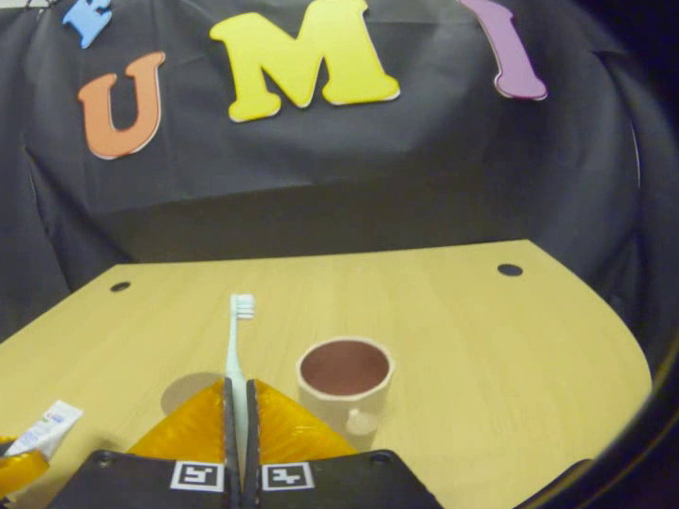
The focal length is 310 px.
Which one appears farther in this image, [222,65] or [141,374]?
[222,65]

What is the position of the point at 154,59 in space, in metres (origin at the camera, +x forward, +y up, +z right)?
(0.520, 0.597, -0.425)

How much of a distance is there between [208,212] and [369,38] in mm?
576

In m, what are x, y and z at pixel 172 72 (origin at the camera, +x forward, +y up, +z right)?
(0.535, 0.525, -0.367)

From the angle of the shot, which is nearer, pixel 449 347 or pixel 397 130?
pixel 449 347

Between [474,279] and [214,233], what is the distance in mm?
562

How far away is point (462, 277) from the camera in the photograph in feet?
1.696

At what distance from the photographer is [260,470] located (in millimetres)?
63

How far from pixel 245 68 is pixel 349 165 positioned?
1.115 feet

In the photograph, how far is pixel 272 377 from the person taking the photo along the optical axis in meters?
0.328

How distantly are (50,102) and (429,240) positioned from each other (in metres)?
1.244

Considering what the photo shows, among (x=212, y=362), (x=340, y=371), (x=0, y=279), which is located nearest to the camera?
(x=340, y=371)

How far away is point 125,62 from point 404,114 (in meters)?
0.762

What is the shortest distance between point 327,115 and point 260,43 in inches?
10.02

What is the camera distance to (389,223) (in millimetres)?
620

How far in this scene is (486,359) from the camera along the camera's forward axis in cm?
32.3

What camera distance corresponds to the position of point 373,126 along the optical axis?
21.22 inches

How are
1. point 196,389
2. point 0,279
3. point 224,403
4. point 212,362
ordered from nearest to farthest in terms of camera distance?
point 224,403
point 196,389
point 212,362
point 0,279

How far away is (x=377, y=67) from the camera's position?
0.490 metres

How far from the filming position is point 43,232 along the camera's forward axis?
635 millimetres

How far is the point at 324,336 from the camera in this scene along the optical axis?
15.92 inches

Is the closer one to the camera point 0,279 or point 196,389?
point 196,389

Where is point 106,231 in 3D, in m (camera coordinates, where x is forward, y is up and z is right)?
(0.670, 0.078, -0.651)
